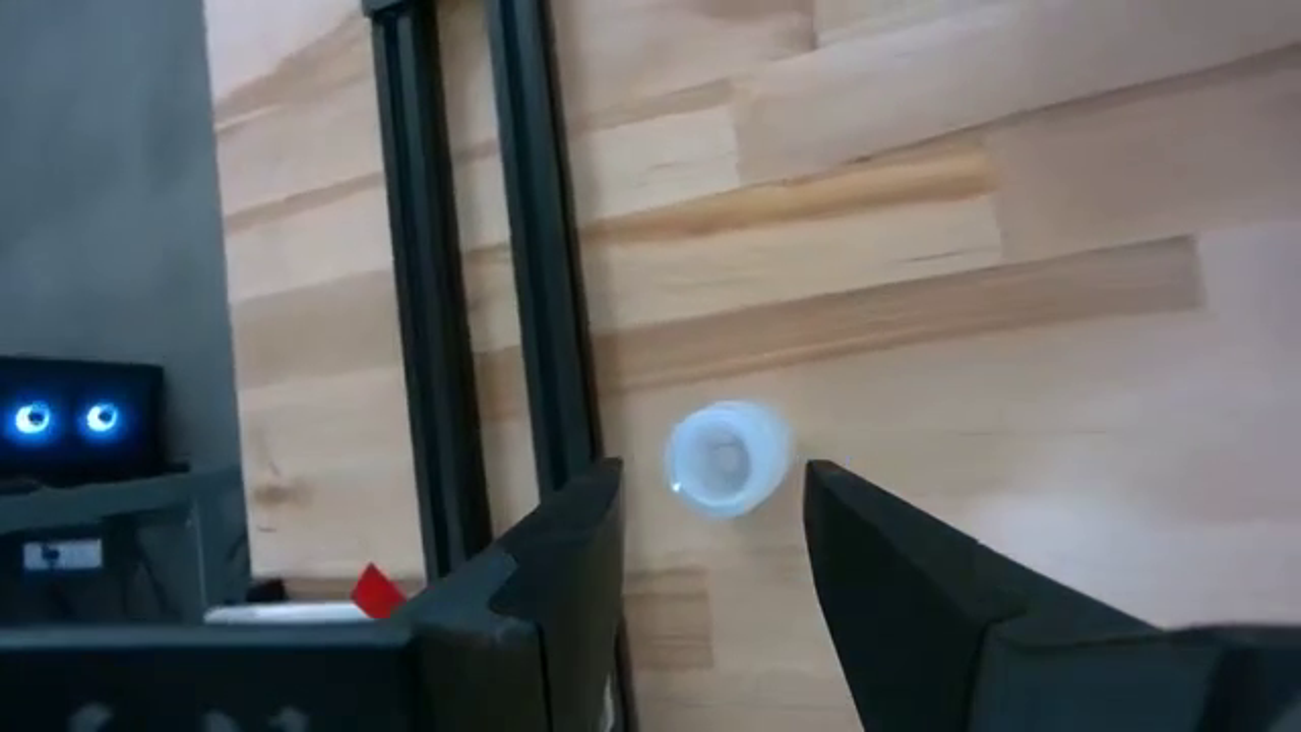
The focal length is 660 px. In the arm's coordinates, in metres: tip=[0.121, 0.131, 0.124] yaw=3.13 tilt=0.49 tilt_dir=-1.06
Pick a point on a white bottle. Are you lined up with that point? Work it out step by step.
White bottle: at (726, 456)
Going straight down, the gripper lands at: (770, 457)
Gap right in the image ≈ -0.012 m
Gap up in the image ≈ 0.000 m
Image right, in the arm's axes = (cos(yaw), sin(yaw)) = (cos(3.13), sin(3.13)) = (-1.000, 0.012)
Image up, in the arm's axes = (-sin(yaw), cos(yaw)) = (-0.012, -1.000)
Move = gap right × image right + gap up × image up = -0.012 × (-1.000, 0.012) + 0.000 × (-0.012, -1.000) = (0.012, 0.000) m
Goal = tip + move = (0.121, 0.131) + (0.012, 0.000) = (0.133, 0.131) m
Distance to move = √(0.012² + 0.000²) = 0.012 m
Lined up (within 0.02 m)? 0.012 < 0.02, so yes
